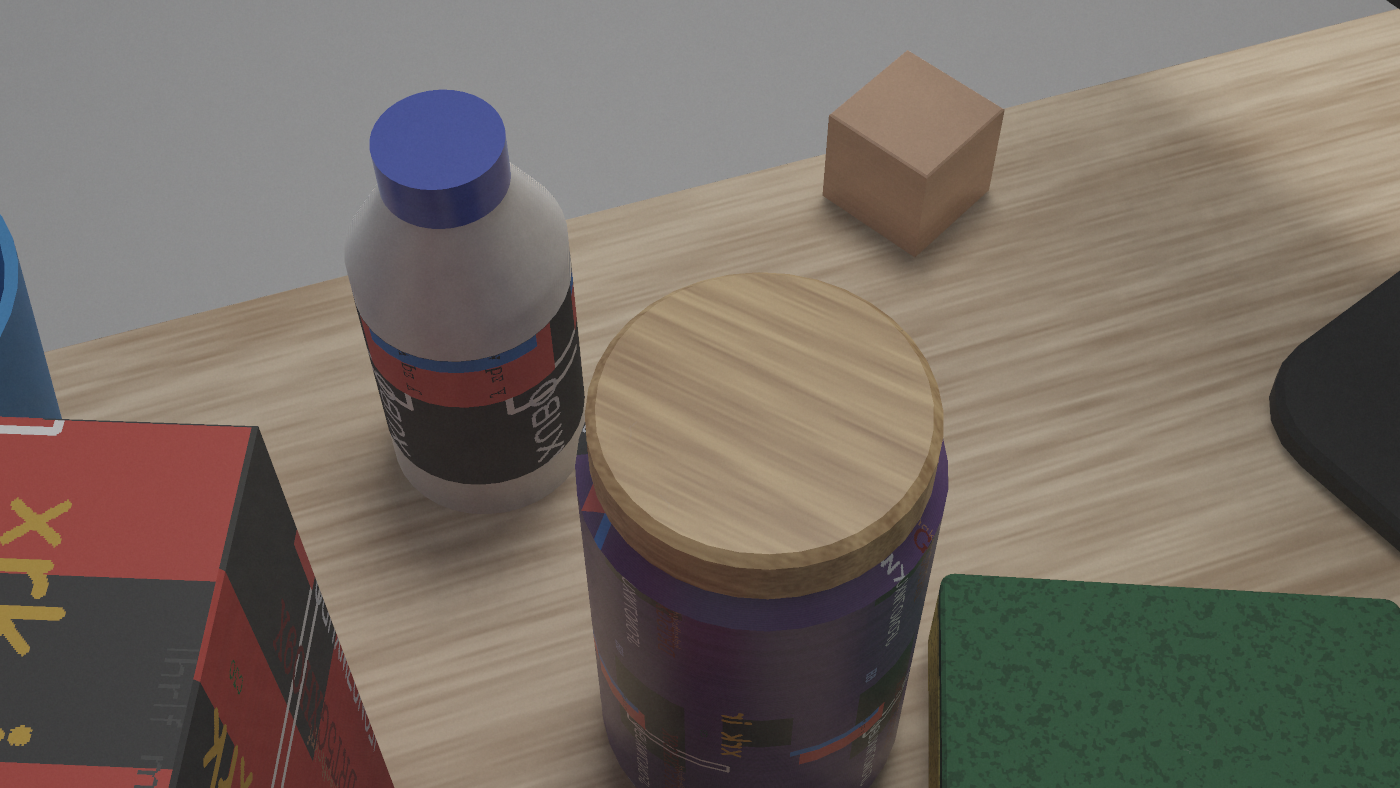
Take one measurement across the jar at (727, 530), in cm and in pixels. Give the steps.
Physical span ≈ 6.8 cm
Edges: (581, 530), (939, 530)
Apparent span = 939 - 581 = 358 px
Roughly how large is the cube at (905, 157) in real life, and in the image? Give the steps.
Physical span ≈ 4.9 cm
Edges: (863, 221), (956, 81)
Apparent span = sqrt((956 - 863)^2 + (221 - 81)^2) = 168 px
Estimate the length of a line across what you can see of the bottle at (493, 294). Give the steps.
Physical span ≈ 5.1 cm
Edges: (362, 328), (571, 274)
Apparent span = sqrt((571 - 362)^2 + (328 - 274)^2) = 216 px
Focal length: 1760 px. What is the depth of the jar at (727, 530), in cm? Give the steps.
Distance = focal length * physical span / apparent span = 1760 * 6.8 / 358 = 33.4 cm
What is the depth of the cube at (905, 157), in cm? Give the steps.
Distance = focal length * physical span / apparent span = 1760 * 4.9 / 168 = 51.3 cm
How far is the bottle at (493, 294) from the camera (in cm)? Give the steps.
Distance = focal length * physical span / apparent span = 1760 * 5.1 / 216 = 41.6 cm
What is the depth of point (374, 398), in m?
0.491
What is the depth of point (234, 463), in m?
0.281
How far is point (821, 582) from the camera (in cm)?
31.9
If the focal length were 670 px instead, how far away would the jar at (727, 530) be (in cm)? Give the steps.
Distance = focal length * physical span / apparent span = 670 * 6.8 / 358 = 12.7 cm
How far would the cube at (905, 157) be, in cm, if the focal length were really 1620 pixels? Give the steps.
Distance = focal length * physical span / apparent span = 1620 * 4.9 / 168 = 47.3 cm
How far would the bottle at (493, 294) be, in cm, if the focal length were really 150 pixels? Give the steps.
Distance = focal length * physical span / apparent span = 150 * 5.1 / 216 = 3.5 cm
